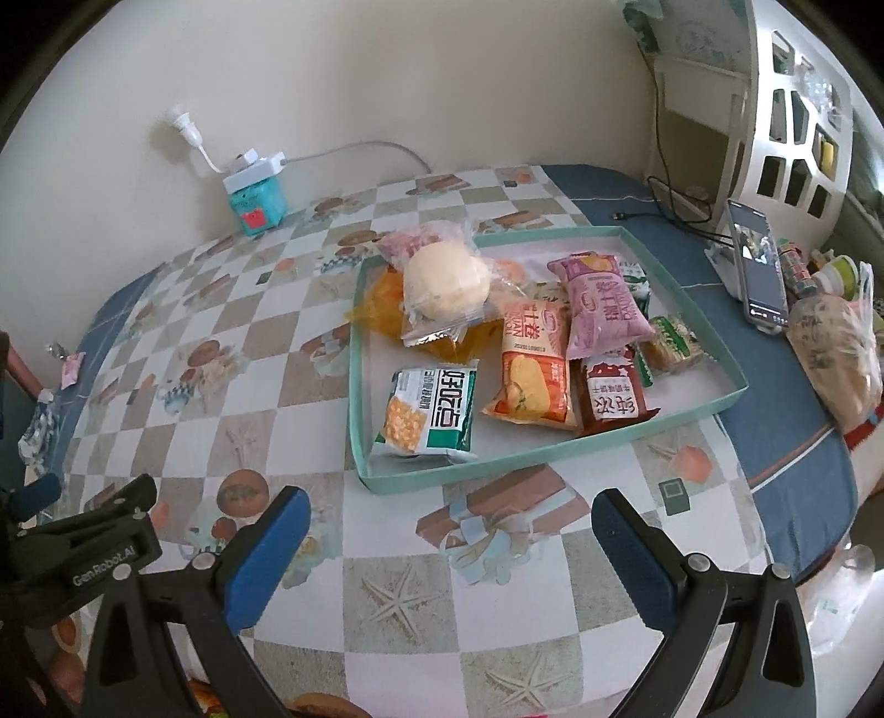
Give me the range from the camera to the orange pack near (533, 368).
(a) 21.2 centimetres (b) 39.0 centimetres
a
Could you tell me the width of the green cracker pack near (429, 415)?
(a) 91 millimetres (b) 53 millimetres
b
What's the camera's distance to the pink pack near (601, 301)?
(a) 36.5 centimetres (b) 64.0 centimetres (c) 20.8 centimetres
c
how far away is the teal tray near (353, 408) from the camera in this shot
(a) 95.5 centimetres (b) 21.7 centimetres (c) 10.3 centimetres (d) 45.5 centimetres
b
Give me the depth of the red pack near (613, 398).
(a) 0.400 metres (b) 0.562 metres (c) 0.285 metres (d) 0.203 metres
d
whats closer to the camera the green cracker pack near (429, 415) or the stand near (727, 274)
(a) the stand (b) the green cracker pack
b
